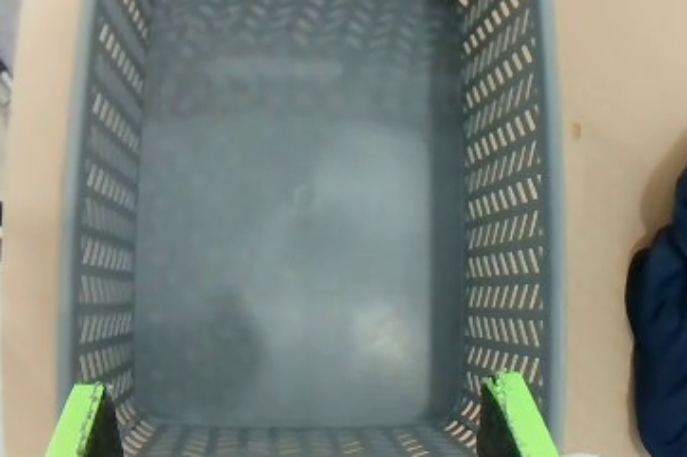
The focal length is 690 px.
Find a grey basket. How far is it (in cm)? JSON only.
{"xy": [315, 184], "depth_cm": 41.9}
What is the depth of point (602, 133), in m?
0.45
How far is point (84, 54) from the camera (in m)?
0.29
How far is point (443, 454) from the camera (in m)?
0.34
